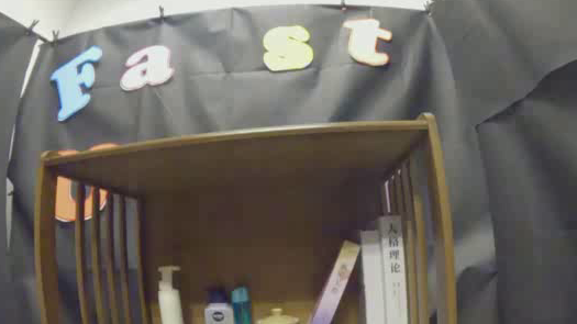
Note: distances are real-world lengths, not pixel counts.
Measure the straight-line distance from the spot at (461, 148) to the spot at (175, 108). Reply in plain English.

The real-world distance between the spot at (461, 148) and the spot at (175, 108) is approximately 109.1 centimeters.

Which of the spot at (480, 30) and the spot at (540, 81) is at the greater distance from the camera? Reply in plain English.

Of the spot at (480, 30) and the spot at (540, 81), the one sitting further away is the spot at (480, 30).

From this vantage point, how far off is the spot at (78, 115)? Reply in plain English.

The camera is separated from the spot at (78, 115) by 130.8 centimeters.

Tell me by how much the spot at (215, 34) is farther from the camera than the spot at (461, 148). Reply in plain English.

The range offset of the spot at (215, 34) beyond the spot at (461, 148) is 31.4 centimeters.

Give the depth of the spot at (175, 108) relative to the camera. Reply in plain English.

The z-distance from the camera to the spot at (175, 108) is 134.1 centimeters.

